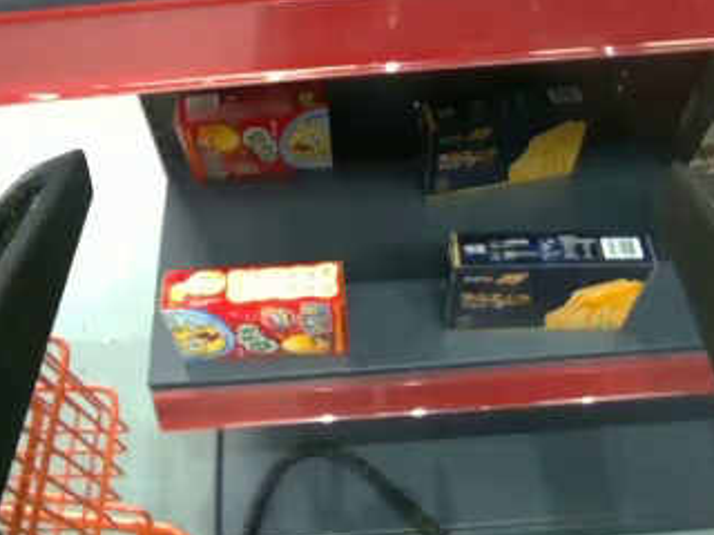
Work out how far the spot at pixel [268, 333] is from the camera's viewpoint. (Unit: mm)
591 millimetres
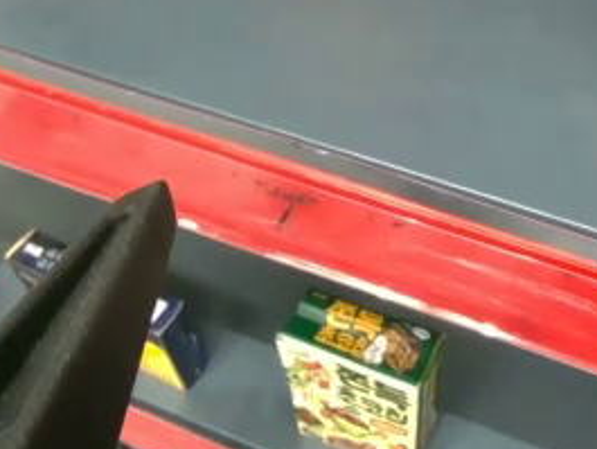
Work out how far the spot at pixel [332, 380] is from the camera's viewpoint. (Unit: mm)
546 millimetres
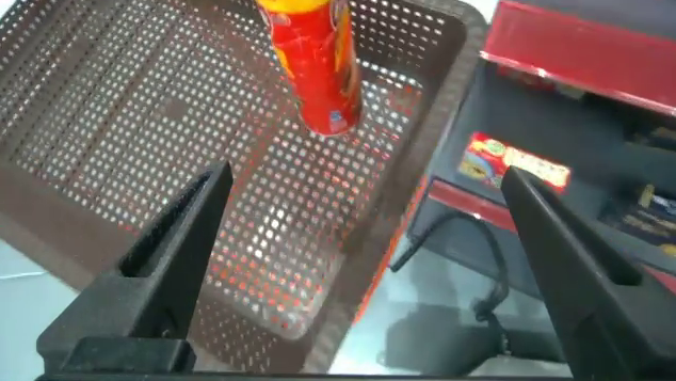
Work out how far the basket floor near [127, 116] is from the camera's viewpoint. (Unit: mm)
391 millimetres
